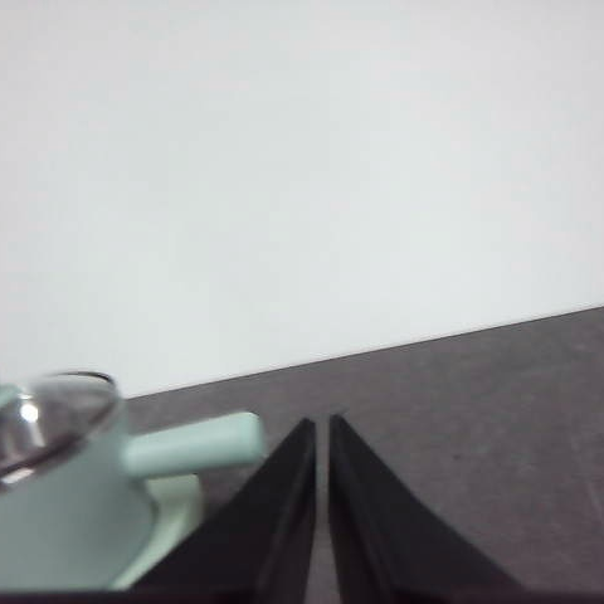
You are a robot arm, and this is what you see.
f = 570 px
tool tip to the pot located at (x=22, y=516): 9 in
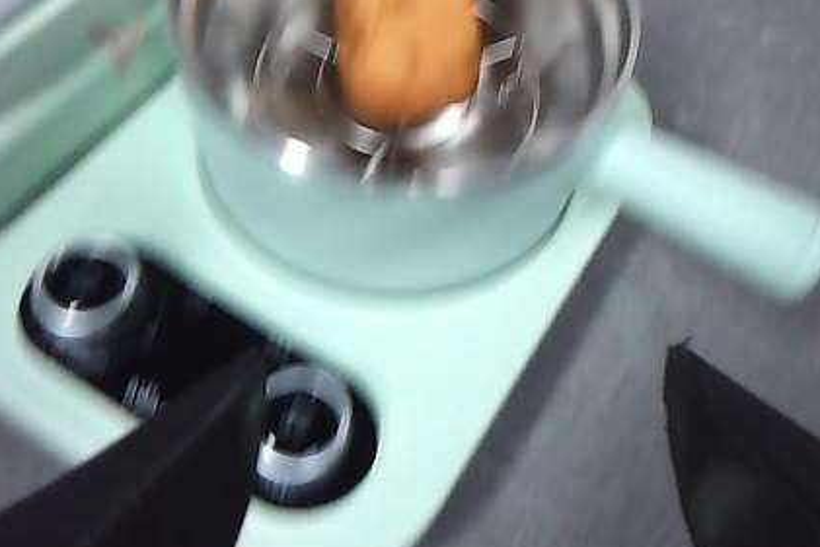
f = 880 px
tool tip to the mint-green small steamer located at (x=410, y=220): 6 in
